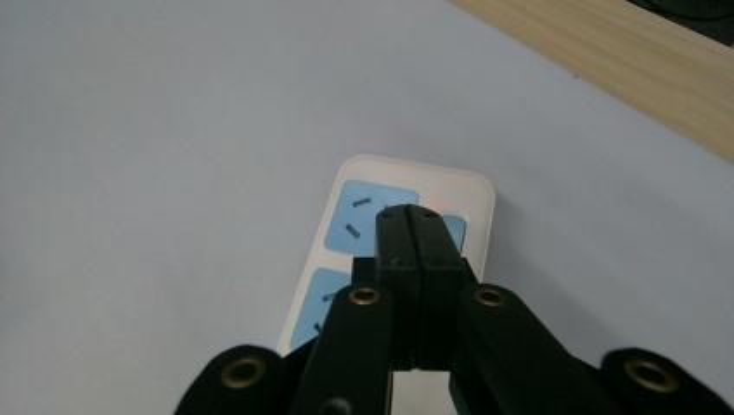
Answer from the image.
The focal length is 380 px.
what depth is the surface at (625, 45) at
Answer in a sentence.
Looking through the camera, the surface at (625, 45) is about 21.5 cm away.
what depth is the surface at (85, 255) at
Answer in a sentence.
From the lens, the surface at (85, 255) is about 20.4 cm away.
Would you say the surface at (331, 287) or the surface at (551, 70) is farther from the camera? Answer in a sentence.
Comparing the surface at (331, 287) with the surface at (551, 70), the object at greater depth is the surface at (551, 70).
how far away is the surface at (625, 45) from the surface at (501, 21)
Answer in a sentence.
The surface at (625, 45) lies at a distance from the surface at (501, 21) of about 7.2 cm.
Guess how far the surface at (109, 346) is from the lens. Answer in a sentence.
The camera sees the surface at (109, 346) at a depth of 18.0 cm.
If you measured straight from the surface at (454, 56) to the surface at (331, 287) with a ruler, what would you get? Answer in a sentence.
A straight line from the surface at (454, 56) to the surface at (331, 287) would be 15.9 cm long.
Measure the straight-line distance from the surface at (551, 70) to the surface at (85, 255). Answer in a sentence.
Going straight from the surface at (551, 70) to the surface at (85, 255) covers 28.0 cm.
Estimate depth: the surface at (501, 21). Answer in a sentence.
The distance between the lens and the surface at (501, 21) is 22.9 cm.
